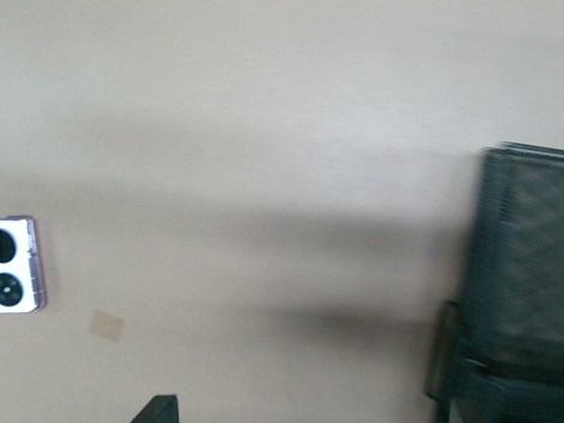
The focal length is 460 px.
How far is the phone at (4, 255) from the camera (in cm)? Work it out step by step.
Physical size ≈ 8.6 cm
Edges: (4, 219), (4, 312)
Size in the image = 312 - 219 = 93 px
Distance = focal length * physical size / size in the image = 460 * 8.6 / 93 = 42.5 cm
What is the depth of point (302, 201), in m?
0.401
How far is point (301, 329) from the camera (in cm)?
41.7
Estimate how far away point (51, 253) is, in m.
0.423
